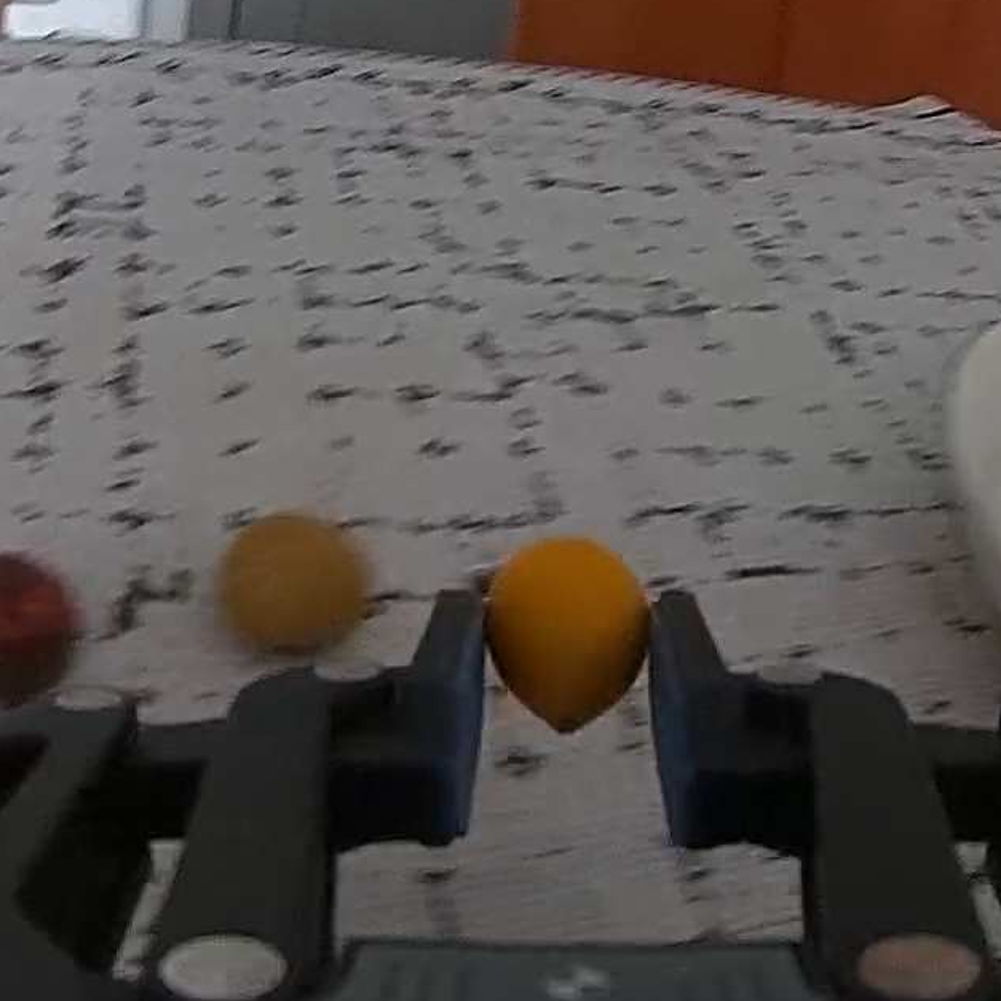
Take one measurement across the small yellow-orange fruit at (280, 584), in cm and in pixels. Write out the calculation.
Physical span ~ 2.7 cm
Endpoints: (217, 584), (369, 584)
Apparent span = 369 - 217 = 152 px
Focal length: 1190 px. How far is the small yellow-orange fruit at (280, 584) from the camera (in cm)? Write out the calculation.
Depth = focal length * physical span / apparent span = 1190 * 2.7 / 152 = 21.1 cm
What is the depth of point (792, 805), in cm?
9.6
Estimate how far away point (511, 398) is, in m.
0.287
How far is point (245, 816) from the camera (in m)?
0.077
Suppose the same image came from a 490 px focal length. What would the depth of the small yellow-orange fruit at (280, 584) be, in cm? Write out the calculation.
Depth = focal length * physical span / apparent span = 490 * 2.7 / 152 = 8.7 cm
